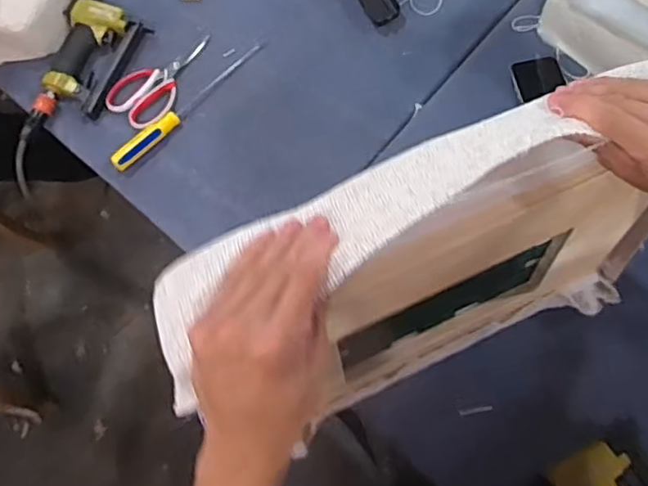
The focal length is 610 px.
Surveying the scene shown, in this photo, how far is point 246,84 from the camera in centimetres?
96.7

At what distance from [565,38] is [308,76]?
42.0 centimetres

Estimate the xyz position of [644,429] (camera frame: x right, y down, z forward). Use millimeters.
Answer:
(386, 220, 741)

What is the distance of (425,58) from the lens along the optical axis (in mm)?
964

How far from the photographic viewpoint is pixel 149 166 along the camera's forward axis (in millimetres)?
925

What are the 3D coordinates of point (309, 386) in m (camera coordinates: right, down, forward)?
(-0.006, 0.079, 0.370)

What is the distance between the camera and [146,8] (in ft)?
3.39

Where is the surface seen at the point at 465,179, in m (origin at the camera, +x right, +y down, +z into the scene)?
(0.092, -0.042, 0.383)

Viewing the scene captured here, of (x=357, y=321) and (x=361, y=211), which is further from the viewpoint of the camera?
(x=357, y=321)

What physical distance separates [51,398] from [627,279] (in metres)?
1.43

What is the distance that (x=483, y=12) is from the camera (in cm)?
98.2

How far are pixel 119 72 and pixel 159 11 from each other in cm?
13.8

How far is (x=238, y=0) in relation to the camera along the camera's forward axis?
3.393ft

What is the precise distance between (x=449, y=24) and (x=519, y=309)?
1.673 ft

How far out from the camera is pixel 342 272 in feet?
1.22

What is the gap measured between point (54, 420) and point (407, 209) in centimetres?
151.3

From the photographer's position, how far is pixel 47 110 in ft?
3.17

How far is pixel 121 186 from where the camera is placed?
0.92 m

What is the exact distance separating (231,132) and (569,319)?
0.55 meters
